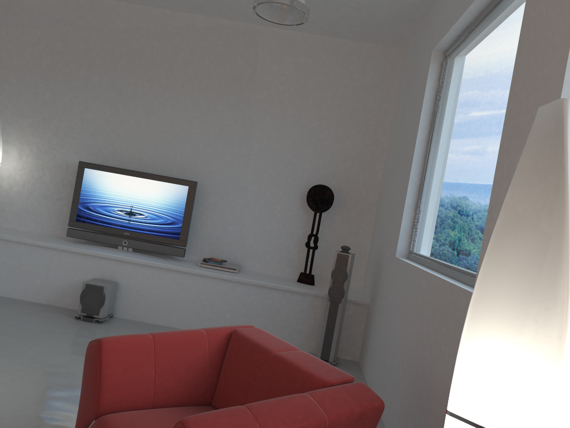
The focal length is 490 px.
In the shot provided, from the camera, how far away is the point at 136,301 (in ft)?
17.1

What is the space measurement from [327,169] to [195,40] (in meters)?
2.16

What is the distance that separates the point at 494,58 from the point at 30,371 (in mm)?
3737

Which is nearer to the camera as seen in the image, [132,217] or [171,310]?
[171,310]

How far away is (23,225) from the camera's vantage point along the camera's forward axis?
5.85 metres

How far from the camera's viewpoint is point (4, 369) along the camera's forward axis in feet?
11.3

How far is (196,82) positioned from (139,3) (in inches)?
44.1

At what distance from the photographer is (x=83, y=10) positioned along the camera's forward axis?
5820mm

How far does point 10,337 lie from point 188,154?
2687 mm

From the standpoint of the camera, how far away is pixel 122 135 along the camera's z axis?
582cm

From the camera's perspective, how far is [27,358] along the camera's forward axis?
3712 mm

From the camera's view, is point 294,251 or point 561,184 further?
point 294,251

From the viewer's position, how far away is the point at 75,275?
524 cm

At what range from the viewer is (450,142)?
3.67m

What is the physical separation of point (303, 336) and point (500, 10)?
350 cm

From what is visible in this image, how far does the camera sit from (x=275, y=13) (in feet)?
11.2

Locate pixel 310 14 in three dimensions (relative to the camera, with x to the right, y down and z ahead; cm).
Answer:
(27, -210, 519)

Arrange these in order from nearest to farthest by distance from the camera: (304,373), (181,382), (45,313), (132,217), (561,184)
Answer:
(561,184)
(304,373)
(181,382)
(45,313)
(132,217)

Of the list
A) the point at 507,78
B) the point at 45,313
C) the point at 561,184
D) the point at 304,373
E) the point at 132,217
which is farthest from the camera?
the point at 132,217

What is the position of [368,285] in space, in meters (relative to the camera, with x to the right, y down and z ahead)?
(0.91, 0.77, 5.39)

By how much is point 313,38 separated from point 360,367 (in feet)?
12.1

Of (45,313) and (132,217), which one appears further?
(132,217)

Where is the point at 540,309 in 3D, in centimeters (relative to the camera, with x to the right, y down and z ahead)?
(52, 20, 101)
